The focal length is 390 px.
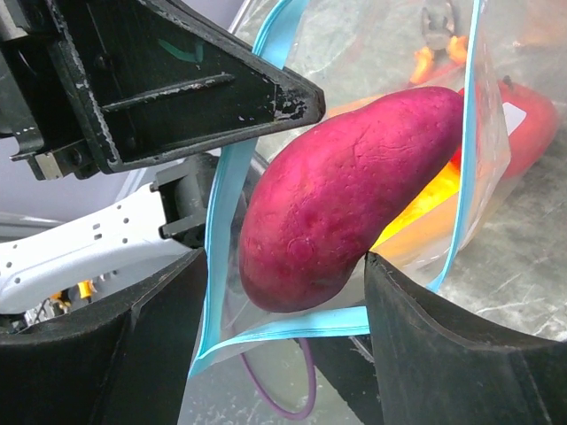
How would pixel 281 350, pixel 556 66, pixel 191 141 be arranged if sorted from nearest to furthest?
pixel 191 141 < pixel 556 66 < pixel 281 350

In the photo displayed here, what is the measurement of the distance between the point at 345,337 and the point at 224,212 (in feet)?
0.888

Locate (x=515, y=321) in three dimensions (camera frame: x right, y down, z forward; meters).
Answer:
(0.191, 0.090, 0.308)

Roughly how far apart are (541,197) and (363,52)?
23.6cm

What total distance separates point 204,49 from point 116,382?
0.373 ft

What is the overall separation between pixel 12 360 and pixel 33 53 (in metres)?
0.117

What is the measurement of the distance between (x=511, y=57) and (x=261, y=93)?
0.294 meters

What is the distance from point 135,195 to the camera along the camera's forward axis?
1.187 ft

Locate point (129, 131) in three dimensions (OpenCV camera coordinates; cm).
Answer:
(-5.8, -3.1, 14.8)

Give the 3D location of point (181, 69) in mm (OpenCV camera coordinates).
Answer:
(-38, -53, 145)

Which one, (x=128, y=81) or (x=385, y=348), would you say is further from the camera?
(x=128, y=81)

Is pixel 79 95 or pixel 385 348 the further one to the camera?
pixel 79 95

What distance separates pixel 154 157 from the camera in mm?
149

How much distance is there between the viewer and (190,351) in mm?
126

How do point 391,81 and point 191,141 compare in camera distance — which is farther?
point 391,81

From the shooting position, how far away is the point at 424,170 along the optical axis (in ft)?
0.437

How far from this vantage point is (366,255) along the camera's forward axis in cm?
13.7

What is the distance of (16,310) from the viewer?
385mm

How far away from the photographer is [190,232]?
0.342 m

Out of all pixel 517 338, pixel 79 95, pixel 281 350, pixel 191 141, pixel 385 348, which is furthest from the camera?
pixel 281 350

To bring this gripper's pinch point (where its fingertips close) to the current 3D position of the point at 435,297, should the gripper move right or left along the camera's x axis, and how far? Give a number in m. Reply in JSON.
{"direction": "right", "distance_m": 0.038}

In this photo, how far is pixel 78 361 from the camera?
6.4cm

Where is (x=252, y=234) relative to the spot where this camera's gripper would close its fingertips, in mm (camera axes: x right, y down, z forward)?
(-11, -10, -6)

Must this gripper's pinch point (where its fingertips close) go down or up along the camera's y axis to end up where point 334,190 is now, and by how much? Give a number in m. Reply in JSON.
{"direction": "up", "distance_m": 0.025}

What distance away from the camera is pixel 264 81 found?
5.73 inches

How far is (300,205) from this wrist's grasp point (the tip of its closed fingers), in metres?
0.026

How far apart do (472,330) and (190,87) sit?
122 millimetres
